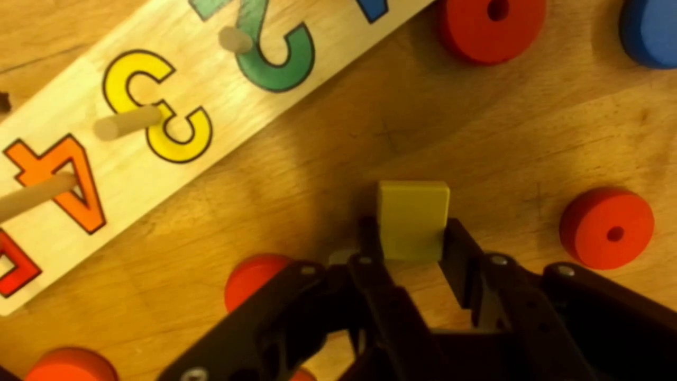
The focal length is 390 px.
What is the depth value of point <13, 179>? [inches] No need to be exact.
Its depth is about 6 in.
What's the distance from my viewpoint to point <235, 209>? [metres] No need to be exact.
I'd estimate 0.16 m.
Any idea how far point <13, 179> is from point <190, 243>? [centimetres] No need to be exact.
Just about 7 cm.
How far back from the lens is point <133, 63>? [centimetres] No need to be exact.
I'd estimate 13 cm.
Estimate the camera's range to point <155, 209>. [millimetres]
Around 163 mm.
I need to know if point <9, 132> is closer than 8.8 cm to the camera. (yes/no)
No.
